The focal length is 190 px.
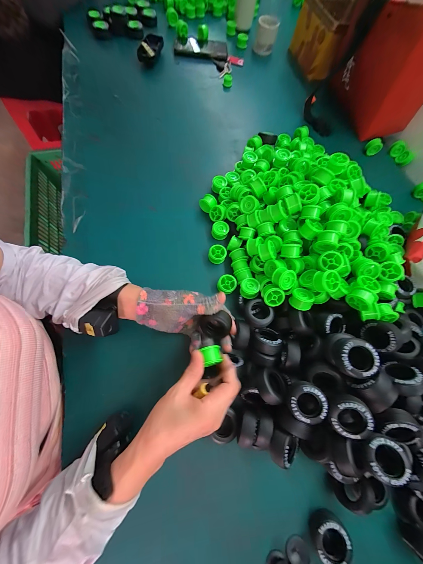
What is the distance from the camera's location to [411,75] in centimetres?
43.1

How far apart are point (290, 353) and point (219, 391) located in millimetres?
130

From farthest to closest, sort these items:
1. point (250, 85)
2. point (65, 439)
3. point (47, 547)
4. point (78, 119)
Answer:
point (250, 85)
point (78, 119)
point (65, 439)
point (47, 547)

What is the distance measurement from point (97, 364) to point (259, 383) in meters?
0.268

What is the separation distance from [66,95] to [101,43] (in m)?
0.339

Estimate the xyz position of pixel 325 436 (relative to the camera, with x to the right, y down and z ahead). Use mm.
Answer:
(155, 209, 264)

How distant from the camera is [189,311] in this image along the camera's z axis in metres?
0.282

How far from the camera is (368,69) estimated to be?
49.2 centimetres

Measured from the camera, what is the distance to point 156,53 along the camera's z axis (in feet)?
2.088

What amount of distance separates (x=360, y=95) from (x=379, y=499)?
0.891 metres

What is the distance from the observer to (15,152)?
1369 mm

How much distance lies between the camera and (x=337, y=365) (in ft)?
0.918

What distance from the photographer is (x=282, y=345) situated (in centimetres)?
31.2

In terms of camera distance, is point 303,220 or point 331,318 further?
point 303,220

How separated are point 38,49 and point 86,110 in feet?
1.990

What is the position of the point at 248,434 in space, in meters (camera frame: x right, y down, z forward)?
(0.052, 0.217, 0.277)

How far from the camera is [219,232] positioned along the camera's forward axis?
1.328ft

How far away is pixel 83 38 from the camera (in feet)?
2.202

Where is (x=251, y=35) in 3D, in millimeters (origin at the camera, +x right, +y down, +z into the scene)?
(144, -883, 698)

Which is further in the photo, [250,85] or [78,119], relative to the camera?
[250,85]

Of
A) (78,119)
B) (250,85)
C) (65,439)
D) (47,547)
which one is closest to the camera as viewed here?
(47,547)

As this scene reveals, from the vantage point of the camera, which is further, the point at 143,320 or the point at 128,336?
the point at 128,336

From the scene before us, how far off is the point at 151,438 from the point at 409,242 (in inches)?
22.30
